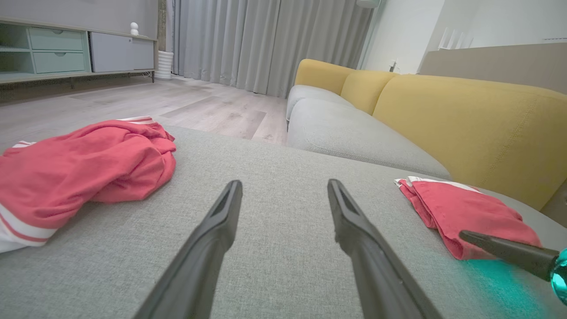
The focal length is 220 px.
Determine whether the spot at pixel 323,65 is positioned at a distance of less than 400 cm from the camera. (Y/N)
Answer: Y
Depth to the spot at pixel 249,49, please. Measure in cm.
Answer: approximately 336.7 cm
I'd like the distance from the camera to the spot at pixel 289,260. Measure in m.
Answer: approximately 0.218 m
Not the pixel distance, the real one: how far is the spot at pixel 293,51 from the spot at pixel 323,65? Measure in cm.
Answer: approximately 96.1 cm
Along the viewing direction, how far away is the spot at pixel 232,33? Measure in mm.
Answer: approximately 3296 mm
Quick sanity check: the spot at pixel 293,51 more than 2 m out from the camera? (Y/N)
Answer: Y
